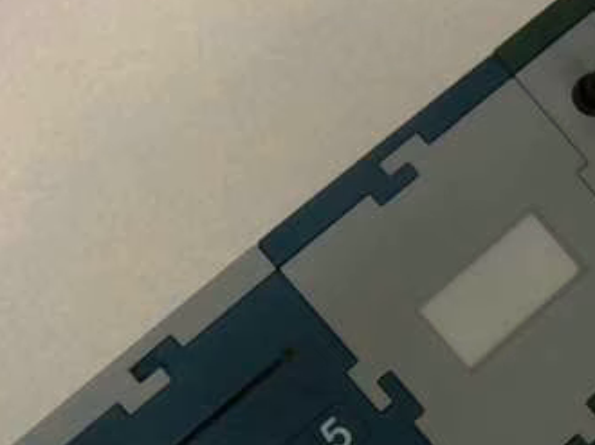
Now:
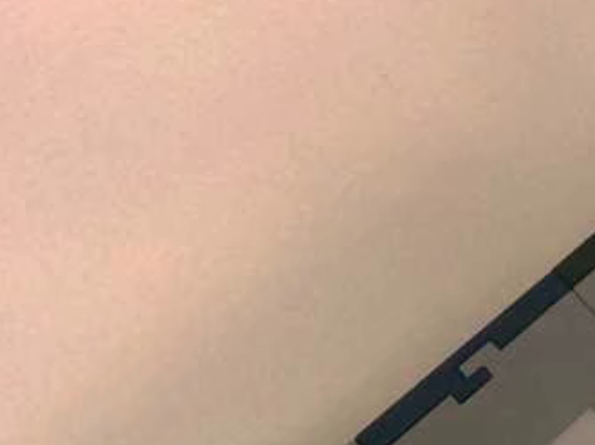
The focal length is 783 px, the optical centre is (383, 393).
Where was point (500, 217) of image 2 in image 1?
[441, 22]
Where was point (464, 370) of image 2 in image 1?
[385, 166]
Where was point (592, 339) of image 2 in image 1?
[535, 134]
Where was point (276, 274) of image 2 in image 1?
[183, 84]
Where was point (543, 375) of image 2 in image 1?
[477, 175]
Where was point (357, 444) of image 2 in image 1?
[260, 249]
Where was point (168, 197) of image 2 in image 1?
out of view
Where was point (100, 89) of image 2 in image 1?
out of view
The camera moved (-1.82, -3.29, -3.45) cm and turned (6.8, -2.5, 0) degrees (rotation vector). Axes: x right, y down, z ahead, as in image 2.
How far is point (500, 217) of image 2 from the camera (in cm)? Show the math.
Same point in image 1: (441, 22)
Lens distortion: small
Without the rotation = (441, 22) rotated by (-6.8, 2.5, 0) degrees = (472, 129)
Disparity in y = 129 - 217 = -88 px
Pixels from centre = 129 - 393 = -264 px
Depth = (focal length · move down - pixels from centre · move ahead) / disparity = (783 · (-3.29) - (-264) · (-3.45)) / (-88) = (-2576.07 - 910.8) / (-88) = -3486.87 / (-88) = 39.6 cm
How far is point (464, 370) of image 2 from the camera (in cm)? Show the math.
Same point in image 1: (385, 166)
Lens distortion: small
Without the rotation = (385, 166) rotated by (-6.8, 2.5, 0) degrees = (419, 264)
Disparity in y = 264 - 370 = -106 px
Pixels from centre = 264 - 393 = -129 px
Depth = (focal length · move down - pixels from centre · move ahead) / disparity = (783 · (-3.29) - (-129) · (-3.45)) / (-106) = (-2576.07 - 445.05) / (-106) = -3021.12 / (-106) = 28.5 cm
